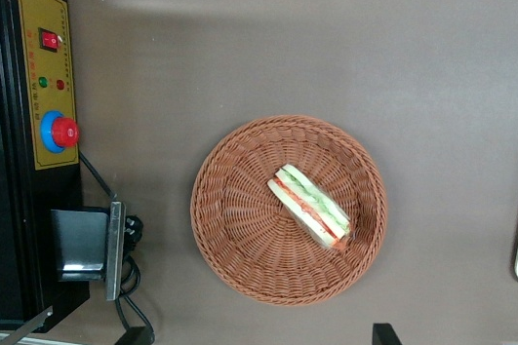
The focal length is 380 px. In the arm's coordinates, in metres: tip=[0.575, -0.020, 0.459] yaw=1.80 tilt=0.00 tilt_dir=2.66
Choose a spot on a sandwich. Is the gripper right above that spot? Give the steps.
Sandwich: pixel (313, 209)
Where the gripper would land: (302, 195)
Gap right in the picture: about 0.016 m
Gap up in the picture: about -0.016 m
Picture right, in the arm's axes = (cos(yaw), sin(yaw)) = (cos(1.80), sin(1.80)) = (-0.227, 0.974)
Picture up, in the arm's axes = (-sin(yaw), cos(yaw)) = (-0.974, -0.227)
Move = gap right * picture right + gap up * picture up = 0.016 * (-0.227, 0.974) + (-0.016) * (-0.974, -0.227) = (0.012, 0.019) m
Goal = tip + move = (0.575, -0.020) + (0.012, 0.019) = (0.587, -0.001) m
Distance to move = sqrt(0.012^2 + 0.019^2) = 0.022 m
Lined up (within 0.02 m)? 0.022 >= 0.02, so no
